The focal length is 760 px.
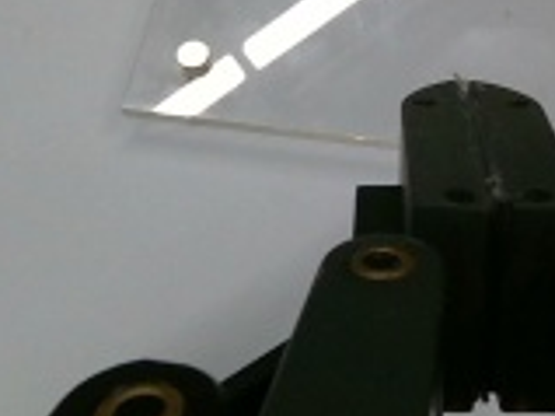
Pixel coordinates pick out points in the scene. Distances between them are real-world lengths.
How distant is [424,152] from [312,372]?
39 mm

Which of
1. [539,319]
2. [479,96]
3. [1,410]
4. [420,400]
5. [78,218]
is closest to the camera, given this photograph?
[420,400]

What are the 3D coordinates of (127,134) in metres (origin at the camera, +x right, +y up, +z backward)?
(-0.036, 0.018, -0.194)

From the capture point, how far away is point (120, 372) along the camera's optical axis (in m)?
0.069

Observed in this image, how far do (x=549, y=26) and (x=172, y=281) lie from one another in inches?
4.94

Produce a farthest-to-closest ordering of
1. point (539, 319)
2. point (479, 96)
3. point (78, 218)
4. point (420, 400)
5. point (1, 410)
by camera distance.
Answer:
point (78, 218)
point (1, 410)
point (479, 96)
point (539, 319)
point (420, 400)

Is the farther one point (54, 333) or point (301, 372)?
point (54, 333)

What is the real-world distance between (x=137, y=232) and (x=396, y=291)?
0.117 m

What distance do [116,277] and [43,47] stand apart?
0.075 meters

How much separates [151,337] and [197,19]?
9.3 cm

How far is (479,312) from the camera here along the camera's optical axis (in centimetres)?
8.2

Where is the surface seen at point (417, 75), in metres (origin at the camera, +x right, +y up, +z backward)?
(0.038, 0.036, -0.199)

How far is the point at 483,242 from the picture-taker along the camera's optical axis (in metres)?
0.080

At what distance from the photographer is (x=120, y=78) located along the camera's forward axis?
20.4 cm

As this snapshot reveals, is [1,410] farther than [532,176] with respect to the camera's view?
Yes

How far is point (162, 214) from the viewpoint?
181 millimetres

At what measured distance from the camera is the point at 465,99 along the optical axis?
0.106 metres

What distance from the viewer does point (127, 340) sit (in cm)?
16.5

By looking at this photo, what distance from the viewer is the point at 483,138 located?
0.307 feet

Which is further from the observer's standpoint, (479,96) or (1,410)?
(1,410)

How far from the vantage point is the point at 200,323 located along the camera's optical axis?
165 millimetres

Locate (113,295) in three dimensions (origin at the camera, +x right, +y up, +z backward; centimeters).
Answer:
(-3.3, -1.8, -17.1)

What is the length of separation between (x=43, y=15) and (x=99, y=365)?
10.5 cm
